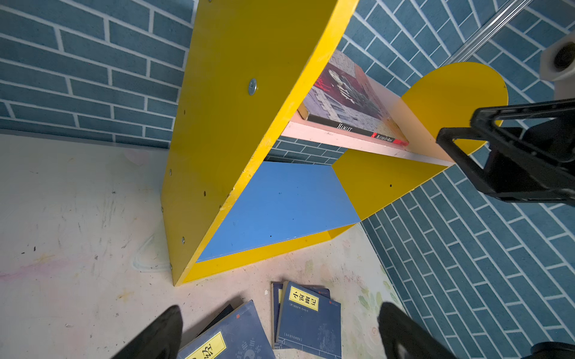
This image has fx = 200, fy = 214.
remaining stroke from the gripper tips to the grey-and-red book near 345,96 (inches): 6.4
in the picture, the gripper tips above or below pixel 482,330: above
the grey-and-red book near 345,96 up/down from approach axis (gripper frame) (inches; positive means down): -3.2
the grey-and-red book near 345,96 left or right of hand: right
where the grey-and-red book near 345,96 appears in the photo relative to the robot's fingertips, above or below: above
